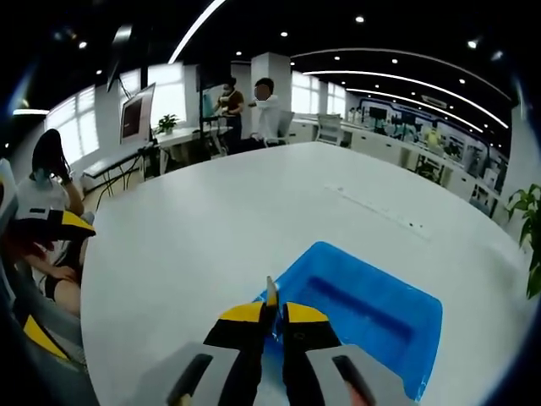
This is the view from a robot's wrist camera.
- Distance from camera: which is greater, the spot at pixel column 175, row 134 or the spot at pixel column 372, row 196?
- the spot at pixel column 175, row 134
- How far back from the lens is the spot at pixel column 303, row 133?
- ~2.94 m
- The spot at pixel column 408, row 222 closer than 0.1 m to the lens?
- no
